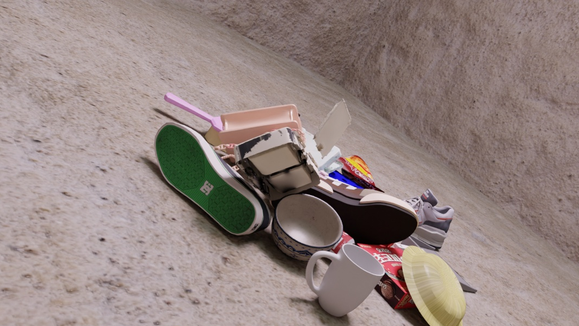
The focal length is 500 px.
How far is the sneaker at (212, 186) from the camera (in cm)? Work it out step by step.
Edges: (160, 127), (263, 229)
True size across the view ≈ 22.9 cm
Size in pixels = sqrt((263 - 160)^2 + (229 - 127)^2) = 145 px
Distance = focal length * true size / size in pixels = 500 * 22.9 / 145 = 79.0 cm
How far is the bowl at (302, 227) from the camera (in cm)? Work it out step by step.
Edges: (271, 227), (342, 227)
True size across the view ≈ 11.5 cm
Size in pixels = 342 - 271 = 71 px
Distance = focal length * true size / size in pixels = 500 * 11.5 / 71 = 81.0 cm
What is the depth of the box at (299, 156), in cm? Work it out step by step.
Edges: (236, 165), (350, 117)
True size across the view ≈ 19.2 cm
Size in pixels = sqrt((350 - 236)^2 + (165 - 117)^2) = 124 px
Distance = focal length * true size / size in pixels = 500 * 19.2 / 124 = 77.4 cm
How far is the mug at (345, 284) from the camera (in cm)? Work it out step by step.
Edges: (320, 306), (371, 255)
True size across the view ≈ 10.2 cm
Size in pixels = sqrt((371 - 320)^2 + (306 - 255)^2) = 72 px
Distance = focal length * true size / size in pixels = 500 * 10.2 / 72 = 70.8 cm
